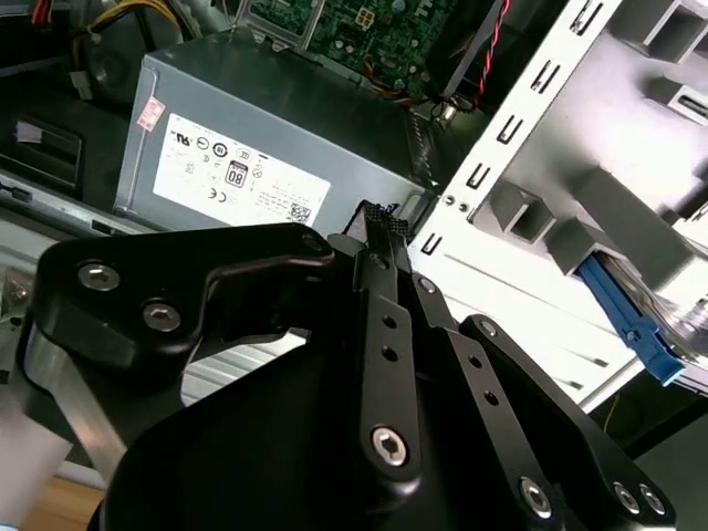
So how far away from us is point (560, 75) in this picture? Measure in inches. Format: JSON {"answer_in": 6.3}
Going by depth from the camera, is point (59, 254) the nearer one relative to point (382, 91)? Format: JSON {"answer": true}
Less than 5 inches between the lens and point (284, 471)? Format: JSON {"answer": true}
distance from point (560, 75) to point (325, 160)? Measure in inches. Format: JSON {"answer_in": 3.9}
